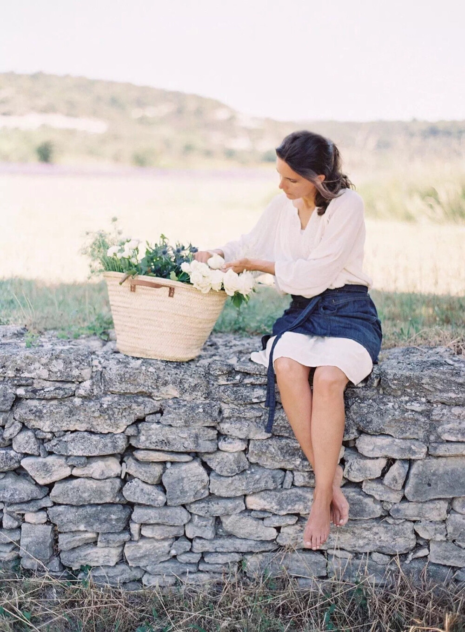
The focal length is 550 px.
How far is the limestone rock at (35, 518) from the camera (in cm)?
268.4
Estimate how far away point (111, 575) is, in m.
2.719
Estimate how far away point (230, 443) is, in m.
2.635
